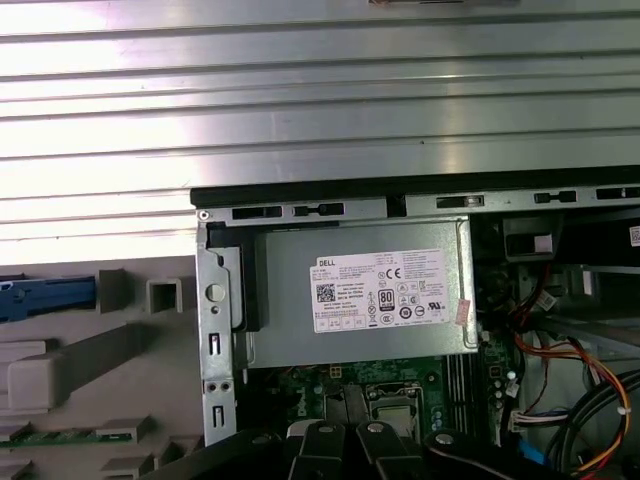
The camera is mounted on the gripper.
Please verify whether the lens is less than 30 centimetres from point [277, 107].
no
